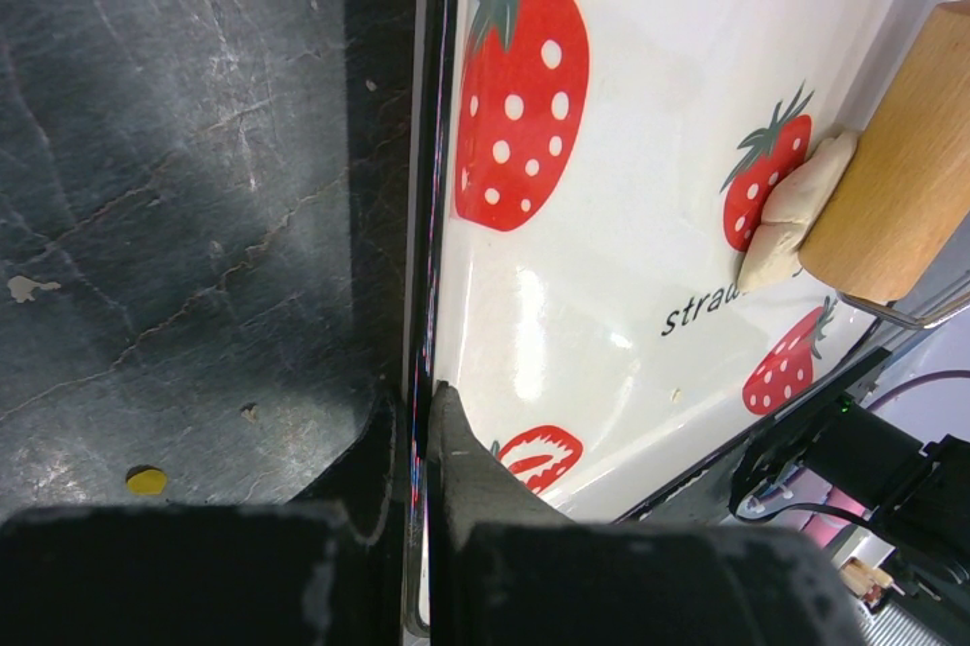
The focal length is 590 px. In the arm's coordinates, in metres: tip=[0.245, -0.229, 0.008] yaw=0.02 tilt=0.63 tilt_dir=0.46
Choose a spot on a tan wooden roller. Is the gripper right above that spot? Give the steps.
Tan wooden roller: pixel (915, 181)
Going straight down, the gripper lands at: (408, 385)
Error right in the picture ≈ 0.183 m
Error up in the picture ≈ 0.027 m
Picture right, in the arm's axes = (cos(yaw), sin(yaw)) = (cos(0.02), sin(0.02)) = (1.000, 0.020)
Picture up, in the arm's axes = (-sin(yaw), cos(yaw)) = (-0.020, 1.000)
Move = error right × picture right + error up × picture up = 0.183 × (1.000, 0.020) + 0.027 × (-0.020, 1.000) = (0.182, 0.031) m
Goal = tip + move = (0.245, -0.229) + (0.182, 0.031) = (0.427, -0.198) m
Length of the move = √(0.182² + 0.031²) = 0.185 m
Lined up (within 0.02 m)? 0.185 ≥ 0.02, so no
